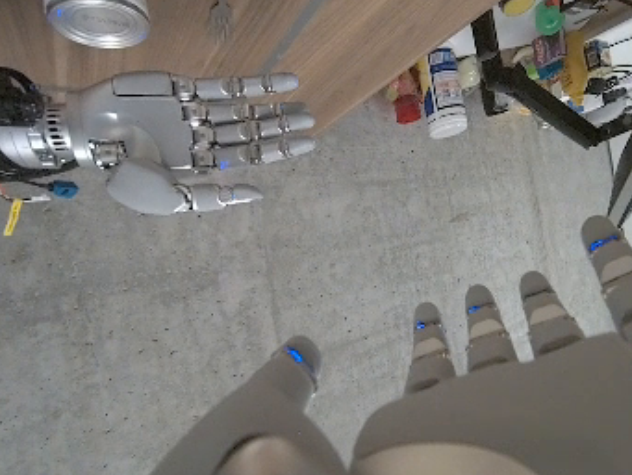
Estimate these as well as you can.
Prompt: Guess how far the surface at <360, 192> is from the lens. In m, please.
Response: The camera is 1.168m from the surface at <360, 192>.

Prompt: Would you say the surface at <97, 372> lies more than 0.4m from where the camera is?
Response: Yes

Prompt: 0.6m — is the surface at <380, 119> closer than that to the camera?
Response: No

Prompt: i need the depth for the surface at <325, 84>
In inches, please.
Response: Roughly 30.7in from the viewpoint.

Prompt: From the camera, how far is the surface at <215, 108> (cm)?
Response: The camera is 41.6cm from the surface at <215, 108>.

